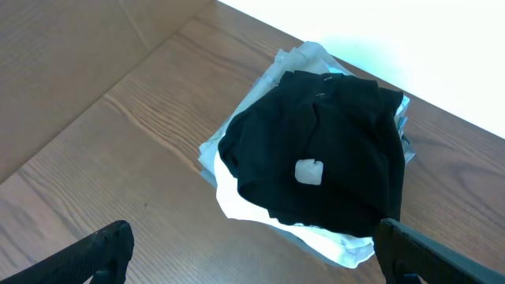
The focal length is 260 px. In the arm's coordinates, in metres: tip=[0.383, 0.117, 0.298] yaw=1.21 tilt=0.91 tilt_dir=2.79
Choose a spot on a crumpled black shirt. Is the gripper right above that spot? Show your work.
Crumpled black shirt: pixel (339, 125)
Going straight down, the gripper lands at: (256, 259)
Error right in the picture ≈ 0.093 m
Error up in the picture ≈ 0.130 m
Picture right, in the arm's axes = (cos(yaw), sin(yaw)) = (cos(1.21), sin(1.21)) = (0.353, 0.936)
Picture up, in the arm's axes = (-sin(yaw), cos(yaw)) = (-0.936, 0.353)
Move = error right × picture right + error up × picture up = 0.093 × (0.353, 0.936) + 0.130 × (-0.936, 0.353) = (-0.089, 0.133) m
Target = tip + move = (0.383, 0.117) + (-0.089, 0.133) = (0.294, 0.250) m
Distance to move = √((-0.089)² + 0.133²) = 0.160 m
Lined up (within 0.02 m)? 0.160 ≥ 0.02, so no
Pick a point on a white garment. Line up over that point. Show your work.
White garment: pixel (323, 236)
Going straight down, the gripper lands at: (256, 259)
Error right in the picture ≈ 0.079 m
Error up in the picture ≈ 0.022 m
Picture right, in the arm's axes = (cos(yaw), sin(yaw)) = (cos(1.21), sin(1.21)) = (0.353, 0.936)
Picture up, in the arm's axes = (-sin(yaw), cos(yaw)) = (-0.936, 0.353)
Move = error right × picture right + error up × picture up = 0.079 × (0.353, 0.936) + 0.022 × (-0.936, 0.353) = (0.007, 0.082) m
Target = tip + move = (0.383, 0.117) + (0.007, 0.082) = (0.390, 0.199) m
Distance to move = √(0.007² + 0.082²) = 0.082 m
Lined up to begin with (within 0.02 m)? 0.082 ≥ 0.02, so no
